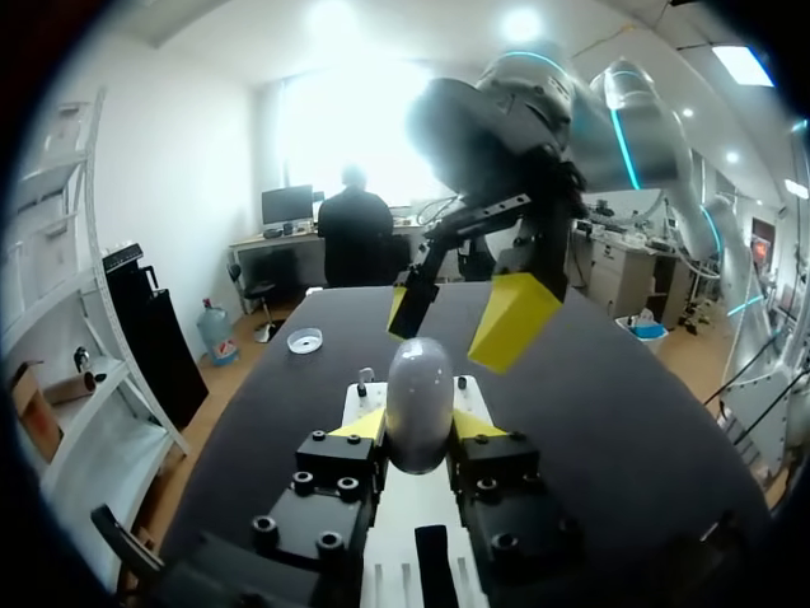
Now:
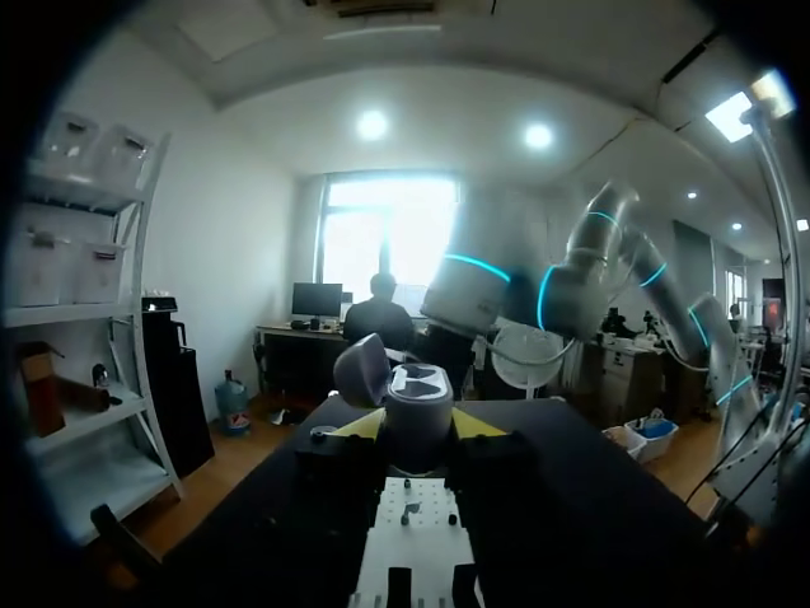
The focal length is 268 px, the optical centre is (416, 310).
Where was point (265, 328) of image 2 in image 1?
[237, 246]
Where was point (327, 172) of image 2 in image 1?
[284, 76]
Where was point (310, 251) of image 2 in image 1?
[275, 156]
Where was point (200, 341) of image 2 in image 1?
[171, 279]
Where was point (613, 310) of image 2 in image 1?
[602, 202]
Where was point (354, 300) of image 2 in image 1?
[325, 197]
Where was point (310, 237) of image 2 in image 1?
[273, 143]
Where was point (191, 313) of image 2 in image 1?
[157, 253]
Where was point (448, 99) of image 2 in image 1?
out of view
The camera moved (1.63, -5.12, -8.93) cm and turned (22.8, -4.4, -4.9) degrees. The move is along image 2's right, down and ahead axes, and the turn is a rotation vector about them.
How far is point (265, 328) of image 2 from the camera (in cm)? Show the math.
In image 1: (237, 246)
Lens distortion: too large to triangulate
Depth: about 215.0 cm
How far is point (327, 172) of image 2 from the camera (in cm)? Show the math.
In image 1: (284, 76)
Lens distortion: too large to triangulate
Depth: about 280.4 cm
